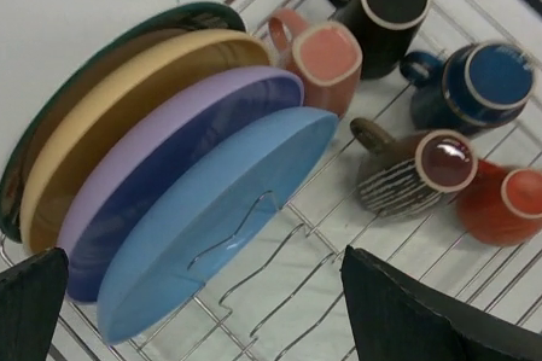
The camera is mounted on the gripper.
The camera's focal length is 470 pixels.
If the camera panned right, would the blue-lined mug's distance from the centre of the view grow? Return JSON. Answer: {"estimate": "no"}
Suppose someone pokes the blue-lined mug so it slides left in the picture; does it go toward the centre or away from the centre of the frame? Return JSON. Answer: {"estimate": "toward the centre"}
